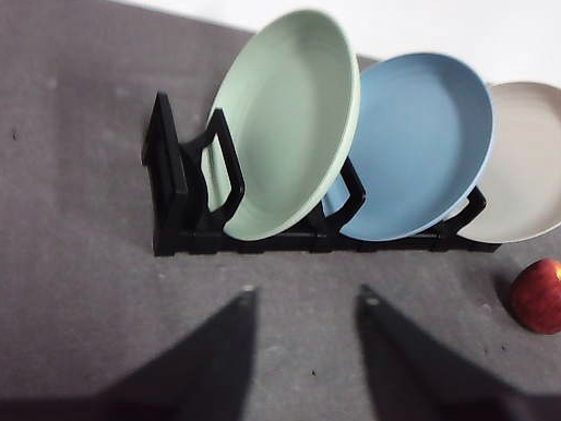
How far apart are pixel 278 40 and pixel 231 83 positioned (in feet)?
0.211

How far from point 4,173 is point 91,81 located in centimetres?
16.0

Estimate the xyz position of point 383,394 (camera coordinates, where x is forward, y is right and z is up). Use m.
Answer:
(0.106, 0.022, -0.039)

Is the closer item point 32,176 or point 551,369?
point 32,176

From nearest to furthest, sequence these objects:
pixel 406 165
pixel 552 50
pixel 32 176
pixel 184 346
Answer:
pixel 184 346 → pixel 32 176 → pixel 406 165 → pixel 552 50

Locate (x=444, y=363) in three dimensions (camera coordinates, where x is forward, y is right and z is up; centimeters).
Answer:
(8.8, 3.0, -2.8)

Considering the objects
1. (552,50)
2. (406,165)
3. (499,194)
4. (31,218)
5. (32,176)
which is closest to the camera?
(31,218)

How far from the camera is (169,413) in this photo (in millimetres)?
74

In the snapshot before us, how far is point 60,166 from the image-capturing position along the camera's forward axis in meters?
0.448

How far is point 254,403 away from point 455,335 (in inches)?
8.81

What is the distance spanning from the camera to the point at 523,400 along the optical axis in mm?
56

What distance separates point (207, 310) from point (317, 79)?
0.700 ft

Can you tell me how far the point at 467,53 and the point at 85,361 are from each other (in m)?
0.814

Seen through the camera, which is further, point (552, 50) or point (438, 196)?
point (552, 50)

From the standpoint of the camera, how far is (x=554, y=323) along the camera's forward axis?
1.638 feet

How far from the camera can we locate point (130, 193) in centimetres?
45.7

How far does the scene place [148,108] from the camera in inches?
21.39

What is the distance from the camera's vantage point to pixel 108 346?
35.7 centimetres

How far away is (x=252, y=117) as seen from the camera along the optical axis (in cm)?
48.0

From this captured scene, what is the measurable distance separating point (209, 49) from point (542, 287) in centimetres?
49.9

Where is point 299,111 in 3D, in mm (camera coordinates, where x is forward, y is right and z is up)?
(431, 17, 86)

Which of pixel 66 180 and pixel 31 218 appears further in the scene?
pixel 66 180

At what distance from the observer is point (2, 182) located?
1.364 feet
